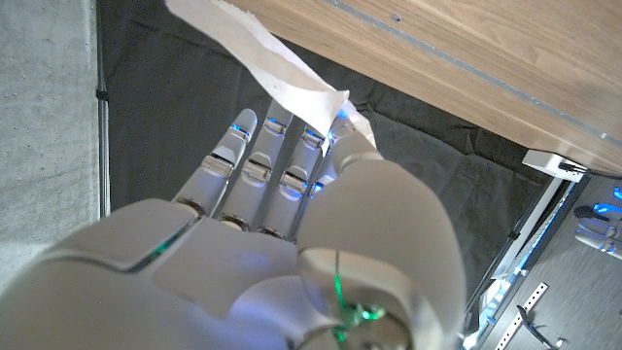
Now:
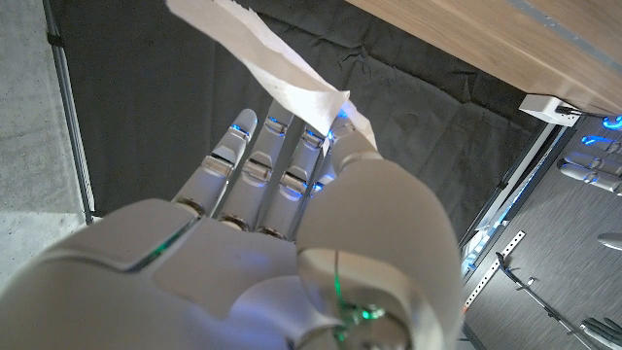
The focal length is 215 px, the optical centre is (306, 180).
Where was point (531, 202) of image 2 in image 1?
[550, 251]
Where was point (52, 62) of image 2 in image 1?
[96, 112]
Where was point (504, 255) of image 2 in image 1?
[527, 309]
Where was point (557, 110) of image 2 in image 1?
[560, 166]
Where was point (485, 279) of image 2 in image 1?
[507, 336]
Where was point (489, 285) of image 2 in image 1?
[512, 343]
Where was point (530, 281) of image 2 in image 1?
[558, 342]
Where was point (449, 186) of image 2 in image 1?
[458, 234]
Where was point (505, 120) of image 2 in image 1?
[511, 171]
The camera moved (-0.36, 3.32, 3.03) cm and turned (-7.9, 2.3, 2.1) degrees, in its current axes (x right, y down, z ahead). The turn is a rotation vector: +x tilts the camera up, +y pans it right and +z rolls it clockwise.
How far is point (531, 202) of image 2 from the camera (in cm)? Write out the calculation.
Same point in image 1: (550, 251)
Lens distortion: small
Corrected for the turn = (550, 251) rotated by (7.9, -2.3, -2.1) degrees = (526, 209)
Disparity in y = 209 − 202 = 7 px, too small to triangulate
Depth by eye ≈ 155.5 cm
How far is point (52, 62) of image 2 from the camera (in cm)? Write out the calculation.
Same point in image 1: (96, 112)
Lens distortion: small, but non-square pixels can throw off triangulation
Depth by eye ≈ 57.4 cm
